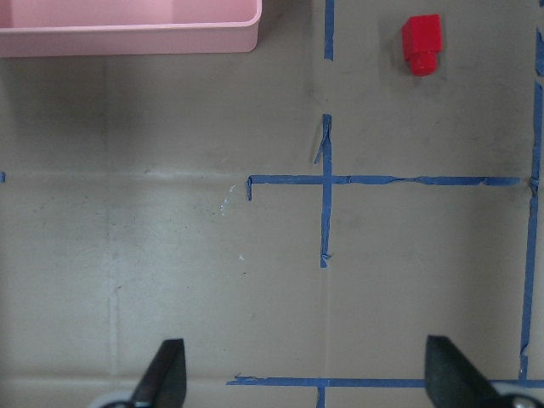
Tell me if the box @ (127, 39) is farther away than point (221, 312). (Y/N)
N

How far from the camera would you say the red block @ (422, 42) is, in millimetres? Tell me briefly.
The camera sees the red block @ (422, 42) at a depth of 406 millimetres.

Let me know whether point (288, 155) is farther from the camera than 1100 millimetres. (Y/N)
N

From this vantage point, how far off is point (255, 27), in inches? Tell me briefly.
Looking through the camera, point (255, 27) is about 13.9 inches away.

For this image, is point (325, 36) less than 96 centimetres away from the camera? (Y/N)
Y

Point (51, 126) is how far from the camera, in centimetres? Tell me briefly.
Point (51, 126) appears at a camera distance of 44.7 centimetres.

